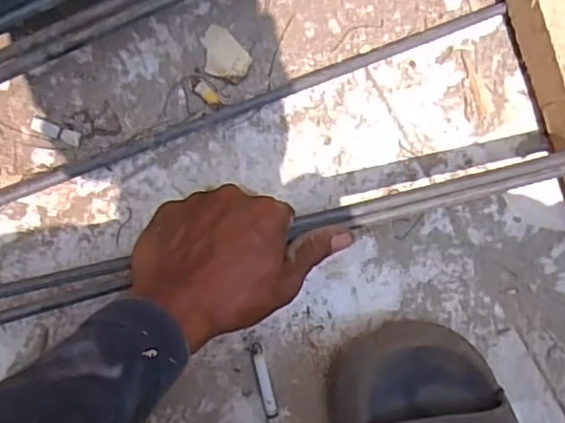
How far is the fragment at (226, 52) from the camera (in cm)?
44.8
